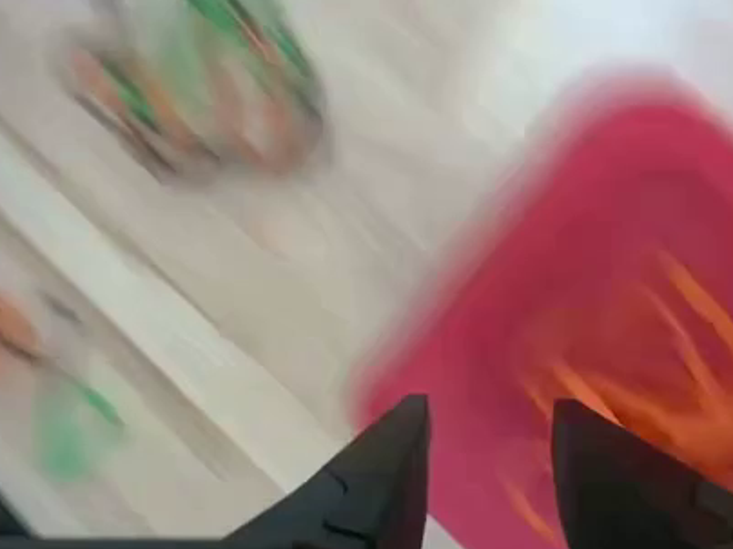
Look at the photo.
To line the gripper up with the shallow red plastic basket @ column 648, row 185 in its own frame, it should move 5.8 cm right and 2.9 cm up.
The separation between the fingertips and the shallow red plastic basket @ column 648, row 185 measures 11.8 cm.
